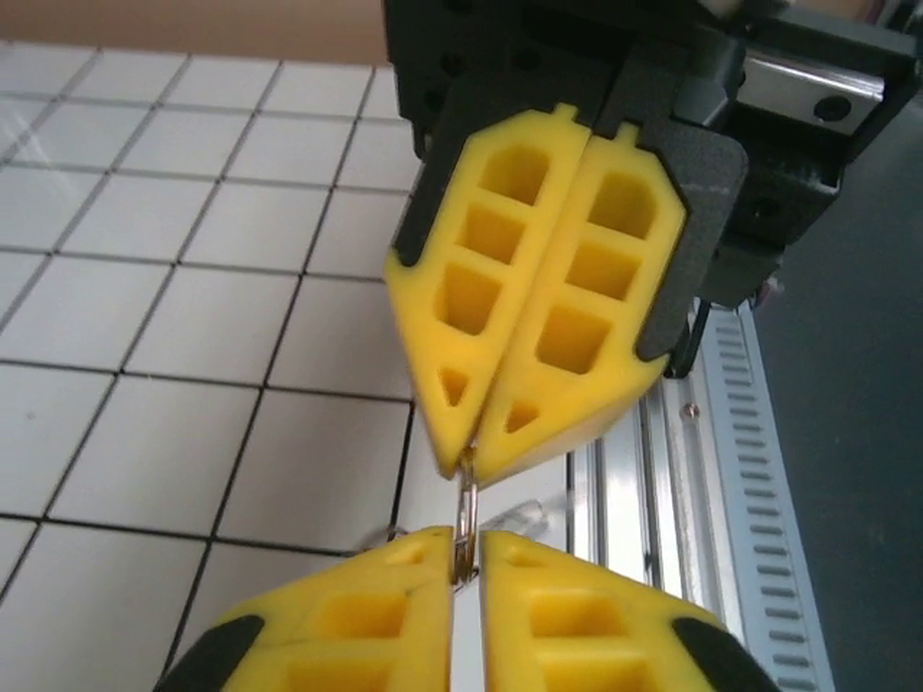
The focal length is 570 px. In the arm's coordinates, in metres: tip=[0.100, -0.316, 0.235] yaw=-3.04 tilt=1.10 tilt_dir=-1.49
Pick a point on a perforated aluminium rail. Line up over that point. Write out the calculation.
Perforated aluminium rail: at (684, 508)
Going straight down, the gripper lands: below the picture
Gap right in the picture ~ 0.133 m
Gap up in the picture ~ 0.093 m
Picture right, in the arm's axes = (cos(yaw), sin(yaw)) = (cos(-3.04), sin(-3.04)) = (-0.995, -0.101)
Picture up, in the arm's axes = (-sin(yaw), cos(yaw)) = (0.101, -0.995)
Move = gap right * picture right + gap up * picture up = 0.133 * (-0.995, -0.101) + 0.093 * (0.101, -0.995) = (-0.123, -0.106) m
Goal = tip + move = (0.100, -0.316) + (-0.123, -0.106) = (-0.023, -0.422) m
Length of the move = sqrt((-0.123)**2 + (-0.106)**2) = 0.162 m
Lined up before the move (within 0.02 m)? 0.162 >= 0.02, so no
